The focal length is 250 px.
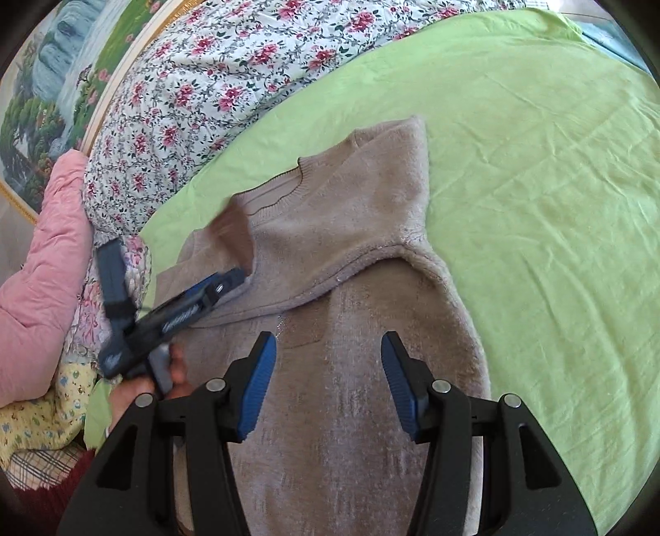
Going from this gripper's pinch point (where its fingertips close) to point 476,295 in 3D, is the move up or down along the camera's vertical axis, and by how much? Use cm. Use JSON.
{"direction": "up", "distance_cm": 2.1}

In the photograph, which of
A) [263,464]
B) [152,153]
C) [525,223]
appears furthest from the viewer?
[152,153]

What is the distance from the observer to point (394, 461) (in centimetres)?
11.4

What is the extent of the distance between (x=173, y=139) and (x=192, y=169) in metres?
0.095

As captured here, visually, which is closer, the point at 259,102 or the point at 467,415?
the point at 467,415

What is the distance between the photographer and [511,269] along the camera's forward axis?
126 mm

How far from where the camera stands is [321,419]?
166mm

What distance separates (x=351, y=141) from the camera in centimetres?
28.1

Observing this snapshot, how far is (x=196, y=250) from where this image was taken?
419mm

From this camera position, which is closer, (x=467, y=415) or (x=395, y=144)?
(x=467, y=415)

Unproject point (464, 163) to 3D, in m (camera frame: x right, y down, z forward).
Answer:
(0.123, -0.097, 0.189)

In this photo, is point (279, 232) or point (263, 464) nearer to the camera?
point (263, 464)

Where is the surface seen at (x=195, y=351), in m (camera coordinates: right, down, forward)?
(-0.188, 0.115, 0.313)

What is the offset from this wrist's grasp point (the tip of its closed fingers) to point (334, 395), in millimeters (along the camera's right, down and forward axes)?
(4, 54, 39)

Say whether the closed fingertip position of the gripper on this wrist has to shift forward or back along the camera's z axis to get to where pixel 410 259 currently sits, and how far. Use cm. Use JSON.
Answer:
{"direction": "forward", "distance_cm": 2.9}

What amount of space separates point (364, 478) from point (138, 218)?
829 millimetres

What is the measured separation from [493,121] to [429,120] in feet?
0.276

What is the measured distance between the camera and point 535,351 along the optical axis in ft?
0.313

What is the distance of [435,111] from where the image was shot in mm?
251

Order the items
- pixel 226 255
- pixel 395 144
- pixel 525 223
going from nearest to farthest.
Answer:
pixel 525 223 < pixel 395 144 < pixel 226 255

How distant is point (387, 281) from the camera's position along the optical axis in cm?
17.1

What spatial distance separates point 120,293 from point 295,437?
192mm

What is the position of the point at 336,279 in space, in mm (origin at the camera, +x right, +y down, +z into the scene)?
(7, 7, 202)

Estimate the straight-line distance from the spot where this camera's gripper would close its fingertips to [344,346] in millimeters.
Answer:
51

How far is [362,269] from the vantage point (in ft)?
0.624

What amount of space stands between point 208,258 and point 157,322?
0.218m

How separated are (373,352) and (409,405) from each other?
8.8cm
